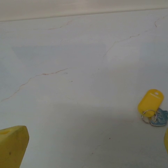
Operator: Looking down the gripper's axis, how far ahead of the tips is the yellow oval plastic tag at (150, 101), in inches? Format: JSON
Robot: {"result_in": 3.2}
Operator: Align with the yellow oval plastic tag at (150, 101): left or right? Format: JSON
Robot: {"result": "right"}
